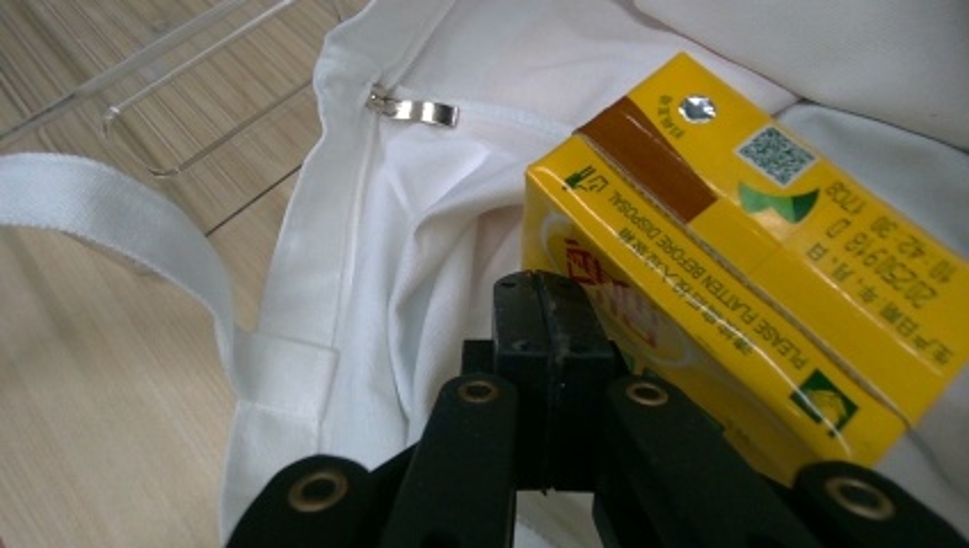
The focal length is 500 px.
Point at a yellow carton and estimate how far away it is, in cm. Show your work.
Location: (775, 291)
Opposite edges: (574, 134), (922, 413)
Apparent size = sqrt((922 - 574)**2 + (413 - 134)**2) = 446 px
True size ~ 8.2 cm
Depth = focal length * true size / apparent size = 500 * 8.2 / 446 = 9.2 cm
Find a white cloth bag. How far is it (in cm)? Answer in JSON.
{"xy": [398, 247], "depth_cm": 16.3}
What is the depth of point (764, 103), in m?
0.170
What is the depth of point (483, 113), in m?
0.187
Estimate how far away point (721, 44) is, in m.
0.170
